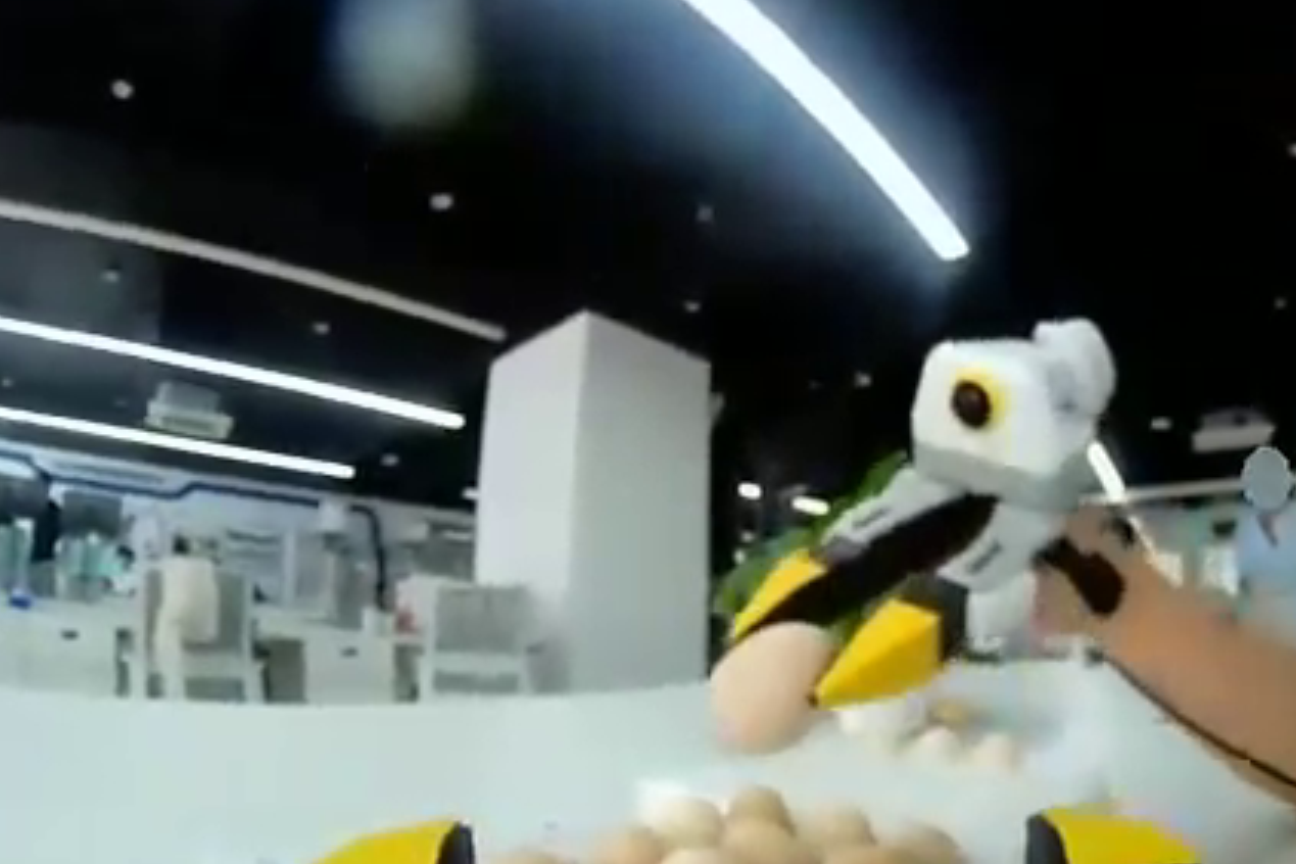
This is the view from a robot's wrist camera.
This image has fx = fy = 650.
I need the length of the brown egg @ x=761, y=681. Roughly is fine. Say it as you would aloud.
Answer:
Two inches.
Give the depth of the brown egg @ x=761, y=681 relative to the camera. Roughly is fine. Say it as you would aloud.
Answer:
Nine inches.
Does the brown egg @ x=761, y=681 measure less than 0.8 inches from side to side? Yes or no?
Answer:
No.
